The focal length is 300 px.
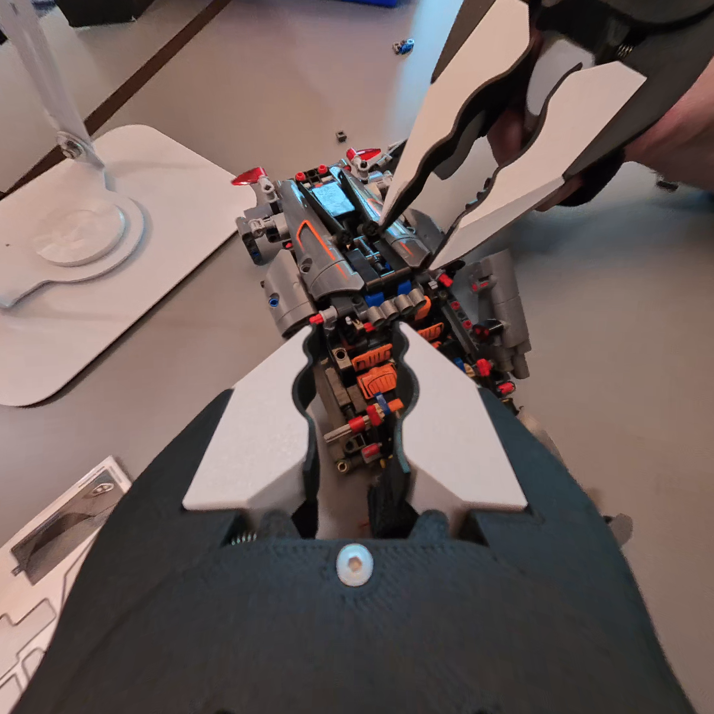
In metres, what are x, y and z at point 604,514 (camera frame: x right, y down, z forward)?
(0.140, 0.089, 0.170)

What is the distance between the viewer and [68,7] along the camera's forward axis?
1.048ft

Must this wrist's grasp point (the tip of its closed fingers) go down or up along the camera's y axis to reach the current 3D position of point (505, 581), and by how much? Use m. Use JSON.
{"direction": "down", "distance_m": 0.051}

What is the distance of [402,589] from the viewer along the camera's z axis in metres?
0.046

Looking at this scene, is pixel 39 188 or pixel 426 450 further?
pixel 39 188

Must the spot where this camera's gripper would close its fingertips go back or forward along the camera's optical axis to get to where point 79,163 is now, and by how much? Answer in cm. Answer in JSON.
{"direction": "forward", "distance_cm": 9.8}

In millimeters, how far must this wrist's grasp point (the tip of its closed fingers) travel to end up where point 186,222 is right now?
182

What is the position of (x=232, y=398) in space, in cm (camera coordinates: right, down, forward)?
(-3.7, 1.2, 8.9)

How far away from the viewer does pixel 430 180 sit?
26.2 cm

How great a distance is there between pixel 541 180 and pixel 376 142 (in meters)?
0.202

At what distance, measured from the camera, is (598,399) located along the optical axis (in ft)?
0.636

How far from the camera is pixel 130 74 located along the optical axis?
12.06 inches

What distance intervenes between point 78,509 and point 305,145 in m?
0.316

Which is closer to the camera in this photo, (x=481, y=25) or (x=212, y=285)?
(x=481, y=25)

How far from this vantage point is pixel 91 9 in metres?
0.325

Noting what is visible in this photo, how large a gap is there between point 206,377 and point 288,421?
13.8 centimetres

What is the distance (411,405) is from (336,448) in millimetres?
90

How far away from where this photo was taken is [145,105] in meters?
0.290

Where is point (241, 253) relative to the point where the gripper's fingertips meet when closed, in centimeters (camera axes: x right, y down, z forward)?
(-8.9, -6.4, 7.9)

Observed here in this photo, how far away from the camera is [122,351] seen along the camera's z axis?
20.0cm

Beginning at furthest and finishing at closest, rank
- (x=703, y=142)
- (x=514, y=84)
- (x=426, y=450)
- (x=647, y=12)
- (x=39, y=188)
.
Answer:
1. (x=39, y=188)
2. (x=703, y=142)
3. (x=514, y=84)
4. (x=647, y=12)
5. (x=426, y=450)

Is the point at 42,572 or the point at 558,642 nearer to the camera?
the point at 558,642

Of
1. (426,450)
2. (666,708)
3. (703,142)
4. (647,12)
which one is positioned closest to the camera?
(666,708)

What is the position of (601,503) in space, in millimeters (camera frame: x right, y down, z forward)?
(140, 84, 172)

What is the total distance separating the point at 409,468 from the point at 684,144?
10.36 inches

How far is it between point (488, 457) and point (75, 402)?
23.8 centimetres

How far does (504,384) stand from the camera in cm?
16.1
